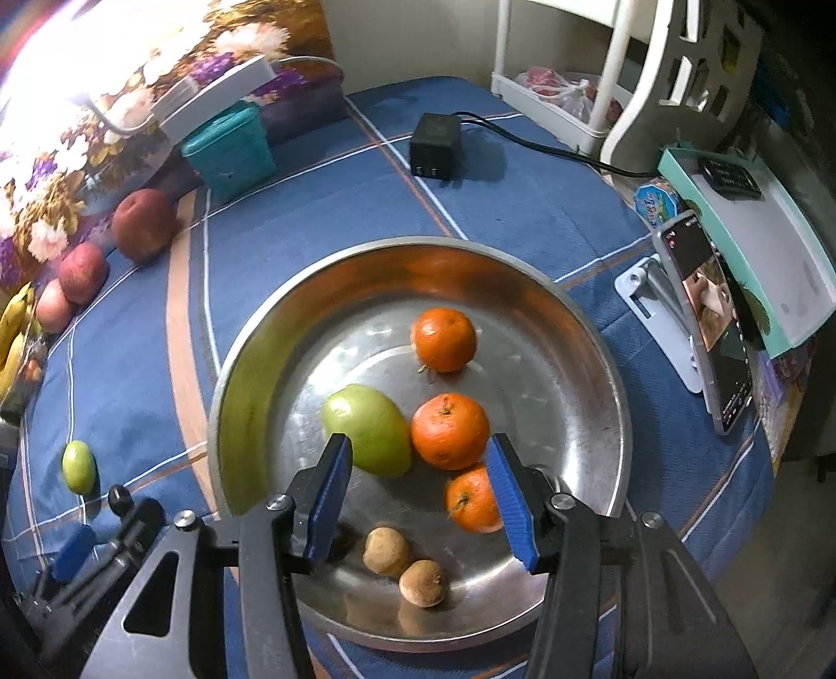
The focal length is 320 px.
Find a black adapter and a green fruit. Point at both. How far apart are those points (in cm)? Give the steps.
Black adapter: pixel (437, 138), depth: about 22.0 cm
Green fruit: pixel (358, 411), depth: about 15.1 cm
Gap in the image plane: about 21.3 cm
Depth gap = 22.0 - 15.1 = 6.9 cm
Distance = sqrt(gap in the image plane^2 + depth gap^2) = sqrt(21.3^2 + 6.9^2) = 22.4 cm
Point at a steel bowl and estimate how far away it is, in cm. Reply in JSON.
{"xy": [544, 378], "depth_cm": 18.7}
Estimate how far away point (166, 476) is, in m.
0.170
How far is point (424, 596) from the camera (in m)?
0.129
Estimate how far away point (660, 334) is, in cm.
19.4
